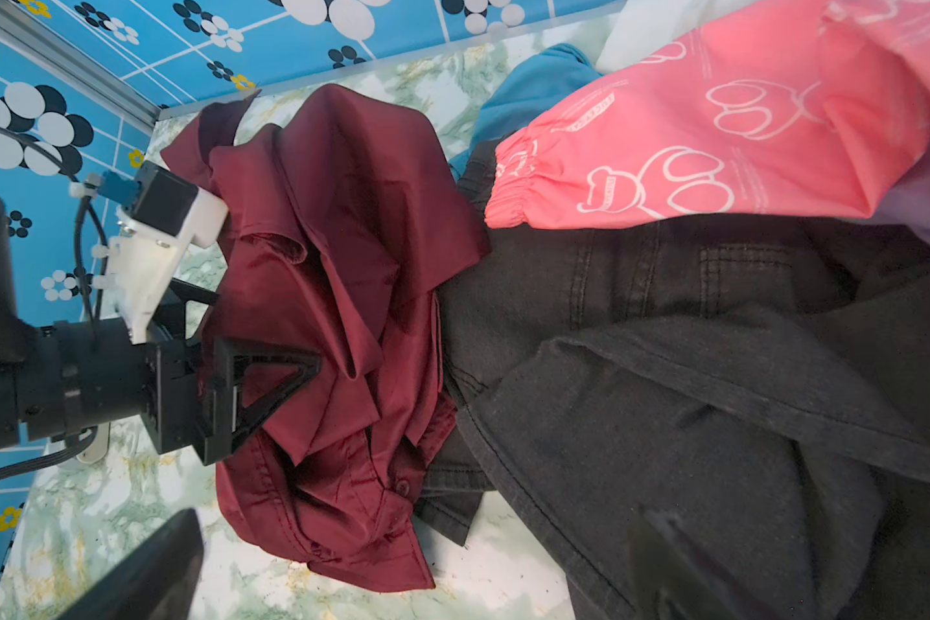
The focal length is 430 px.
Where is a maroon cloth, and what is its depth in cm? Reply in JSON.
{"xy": [354, 228], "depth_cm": 27.8}
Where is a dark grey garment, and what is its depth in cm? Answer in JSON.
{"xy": [734, 371], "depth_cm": 20.8}
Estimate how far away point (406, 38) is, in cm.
51.8
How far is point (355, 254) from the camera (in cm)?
26.8
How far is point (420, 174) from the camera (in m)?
0.28
